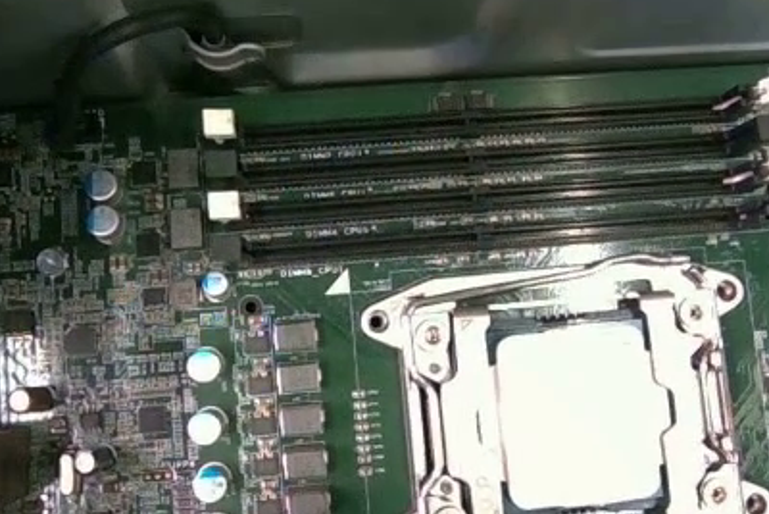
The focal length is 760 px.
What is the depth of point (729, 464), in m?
0.192
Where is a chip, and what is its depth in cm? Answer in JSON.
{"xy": [579, 411], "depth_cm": 18.8}
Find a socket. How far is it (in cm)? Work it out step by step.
Pixel: (441, 424)
Endpoints: (411, 435), (727, 390)
Apparent span = √((727 − 411)² + (435 − 390)²) = 319 px
Actual span ≈ 8.2 cm
Depth = focal length × actual span ÷ apparent span = 760 × 8.2 ÷ 319 = 19.5 cm
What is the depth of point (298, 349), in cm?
18.9
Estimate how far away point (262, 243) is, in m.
0.195
